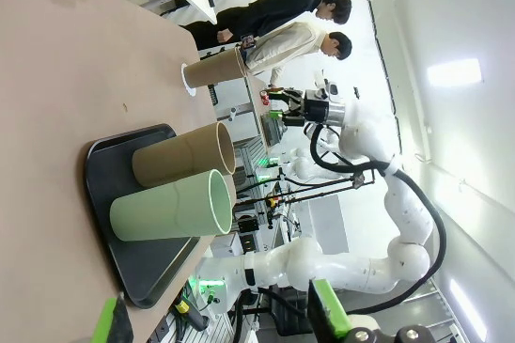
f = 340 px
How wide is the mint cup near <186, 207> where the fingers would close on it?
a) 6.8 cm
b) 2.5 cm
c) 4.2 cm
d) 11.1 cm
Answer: a) 6.8 cm
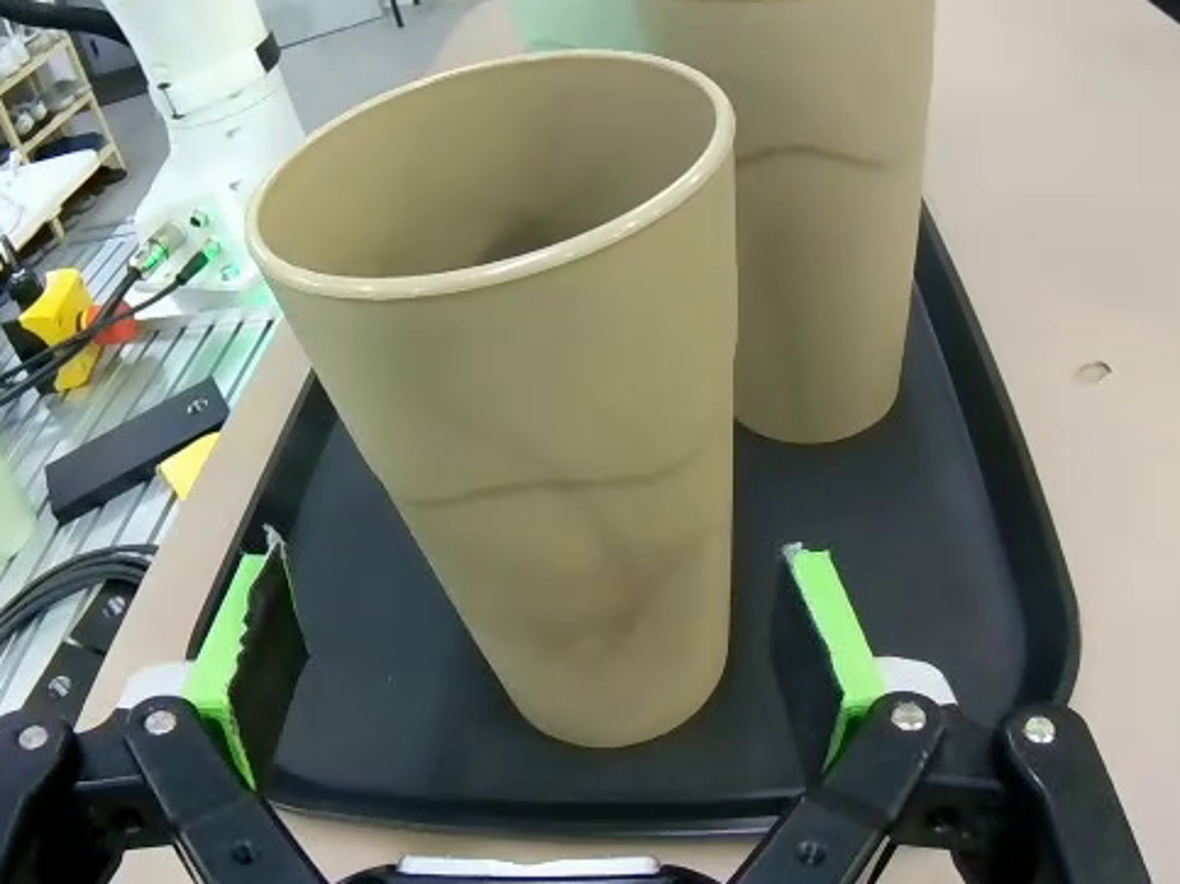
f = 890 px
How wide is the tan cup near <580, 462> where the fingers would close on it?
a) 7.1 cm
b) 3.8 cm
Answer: a) 7.1 cm
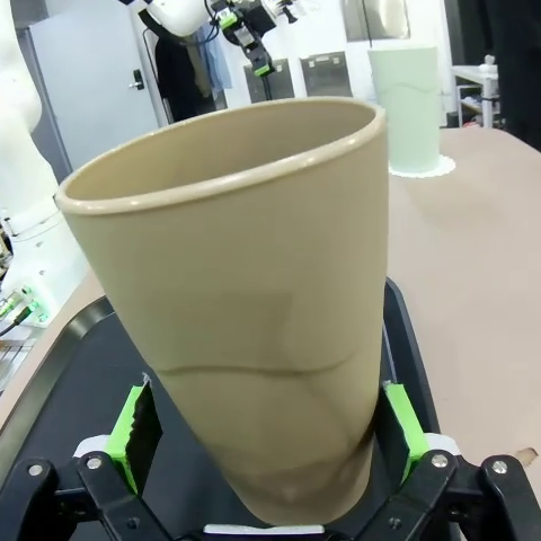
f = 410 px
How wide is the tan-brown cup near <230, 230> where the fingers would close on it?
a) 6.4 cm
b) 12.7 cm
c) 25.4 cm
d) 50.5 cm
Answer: a) 6.4 cm
